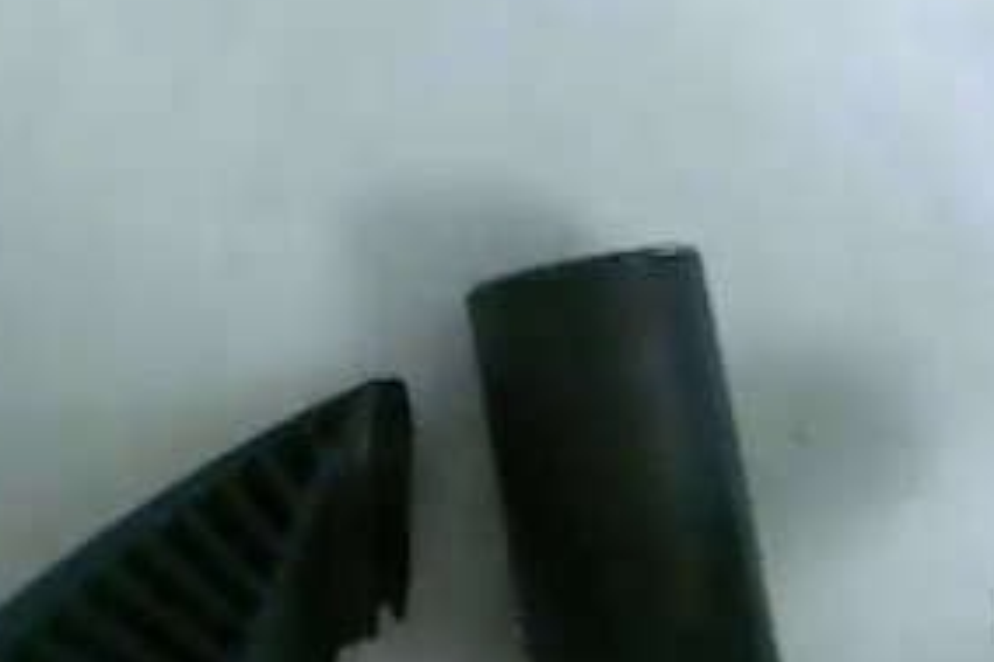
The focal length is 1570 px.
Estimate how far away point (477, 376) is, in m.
0.156
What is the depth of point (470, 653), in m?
0.154
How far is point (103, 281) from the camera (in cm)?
15.0
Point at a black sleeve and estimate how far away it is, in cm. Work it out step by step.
Position in the image: (628, 502)
Edge pixels: (505, 530), (746, 486)
Size in pixels = sqrt((746 - 505)^2 + (530 - 486)^2) = 245 px
Physical size ≈ 2.2 cm
Depth = focal length * physical size / size in pixels = 1570 * 2.2 / 245 = 14.1 cm
